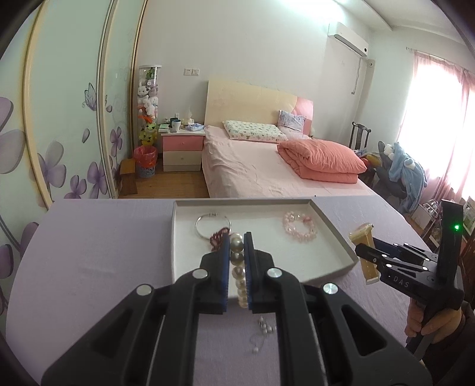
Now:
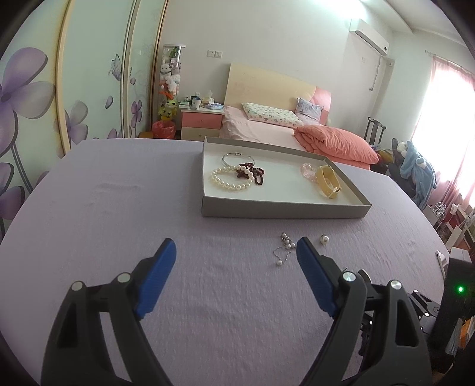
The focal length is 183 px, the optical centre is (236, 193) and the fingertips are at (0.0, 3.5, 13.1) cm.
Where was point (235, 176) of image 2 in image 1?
[209, 249]
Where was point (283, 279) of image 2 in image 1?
[259, 363]
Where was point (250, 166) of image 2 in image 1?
[225, 233]
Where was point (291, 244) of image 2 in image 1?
[268, 329]
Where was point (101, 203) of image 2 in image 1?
[83, 294]
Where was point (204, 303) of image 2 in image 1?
out of view
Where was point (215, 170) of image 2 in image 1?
[186, 245]
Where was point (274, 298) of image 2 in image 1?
[251, 380]
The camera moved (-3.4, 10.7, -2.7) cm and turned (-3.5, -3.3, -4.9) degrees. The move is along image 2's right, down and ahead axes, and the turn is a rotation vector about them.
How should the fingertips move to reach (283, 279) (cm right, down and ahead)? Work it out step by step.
Match in image 1: (259, 363)
Lens distortion: too large to triangulate
Estimated depth ≈ 19.1 cm
Right of the camera ≈ 5.4 cm
Down from the camera ≈ 10.0 cm
From the fingertips = (right, down, depth) − fingertips = (5.4, 10.0, 19.1) − (0.0, 3.5, 13.1) = (5.4, 6.5, 6.0) cm
Between the fingers? no
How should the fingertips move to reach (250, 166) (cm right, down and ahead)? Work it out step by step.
Match in image 1: (225, 233)
Lens distortion: small
Without the rotation = (225, 233) rotated by (3.5, 3.3, 4.9) degrees = (233, 221)
Disparity in y = 221 − 166 = 55 px
Pixels from centre = 221 − 193 = 28 px
Depth = (focal length × move down − pixels from centre × move ahead) ÷ disparity = (183 × 10.7 − 28 × (-2.7)) ÷ 55 = (1958.1 − (-75.6)) ÷ 55 = 2033.7 ÷ 55 = 37.0 cm
Right of the camera ≈ 2.8 cm
Down from the camera ≈ -5.7 cm
From the fingertips = (right, down, depth) − fingertips = (2.8, -5.7, 37.0) − (0.0, 3.5, 13.1) = (2.8, -9.2, 23.9) cm
Between the fingers? no
